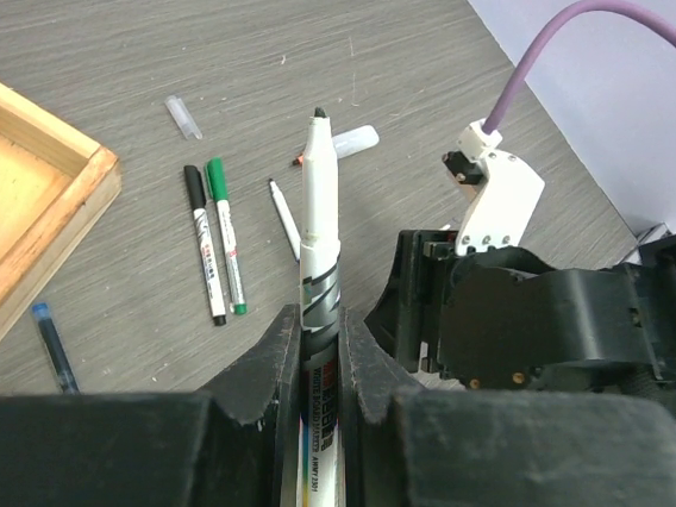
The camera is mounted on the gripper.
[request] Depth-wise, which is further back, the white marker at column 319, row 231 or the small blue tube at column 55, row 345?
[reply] The small blue tube.
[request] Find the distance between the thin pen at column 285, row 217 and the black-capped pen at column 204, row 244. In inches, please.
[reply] About 3.1 in.
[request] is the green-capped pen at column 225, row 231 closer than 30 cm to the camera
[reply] No.
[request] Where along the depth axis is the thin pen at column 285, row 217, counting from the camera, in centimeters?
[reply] About 42.3 cm.
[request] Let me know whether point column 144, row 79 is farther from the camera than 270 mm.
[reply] Yes.
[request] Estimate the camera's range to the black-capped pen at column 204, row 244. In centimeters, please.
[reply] About 38.2 cm.
